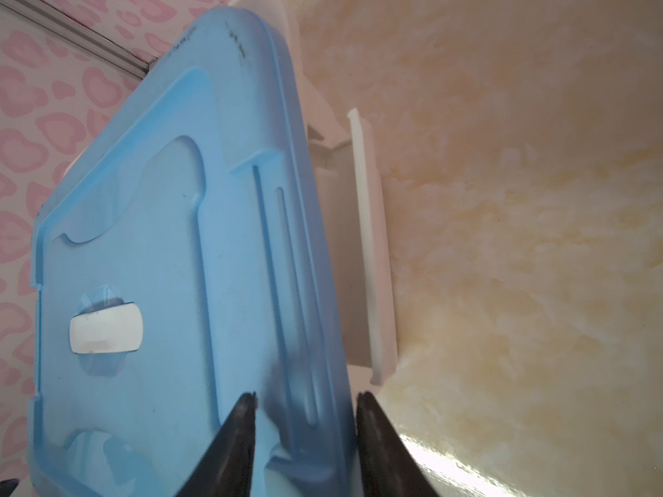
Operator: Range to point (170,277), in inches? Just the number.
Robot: 5.0
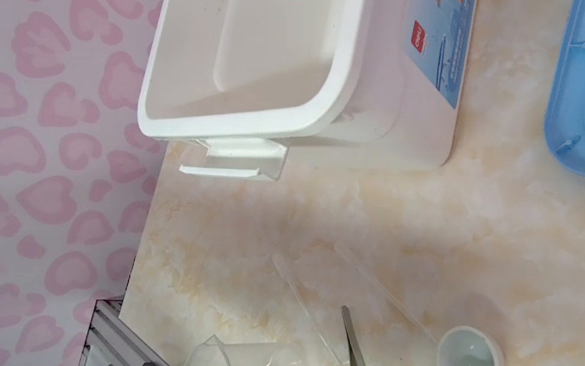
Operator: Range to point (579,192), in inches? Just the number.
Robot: 9.9
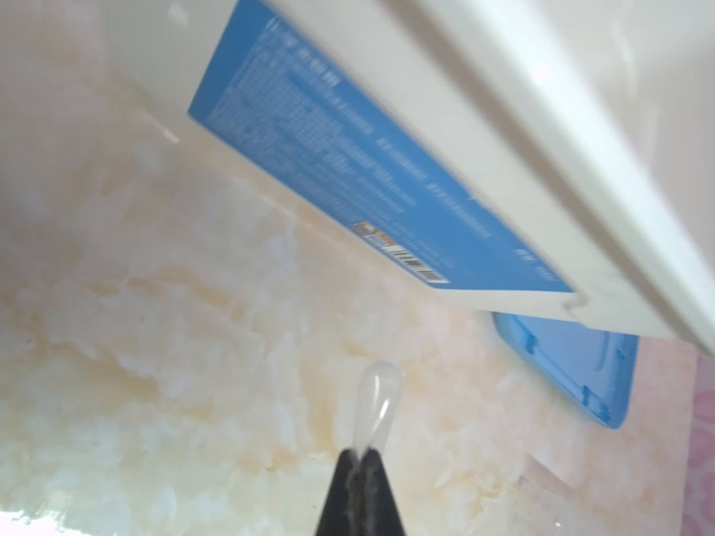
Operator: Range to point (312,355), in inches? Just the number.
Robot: 9.1
